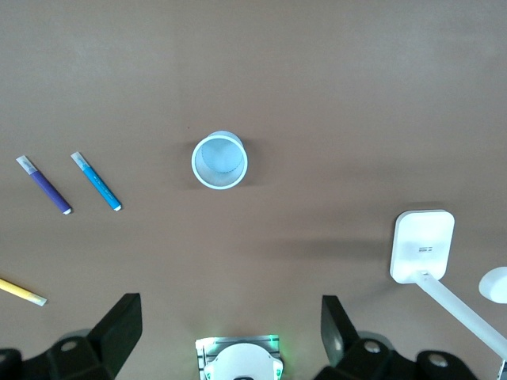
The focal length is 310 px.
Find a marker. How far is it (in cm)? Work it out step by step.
Position in the image: (27, 165)
Edges: (20, 156), (69, 212)
Span in the image = √((69 − 20)² + (212 − 156)²) = 74 px
Physical span ≈ 13.4 cm
Depth = focal length × physical span / span in the image = 310 × 13.4 / 74 = 56.1 cm
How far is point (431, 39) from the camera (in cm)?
54.4
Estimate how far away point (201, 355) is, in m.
0.73
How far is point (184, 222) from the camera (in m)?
0.63
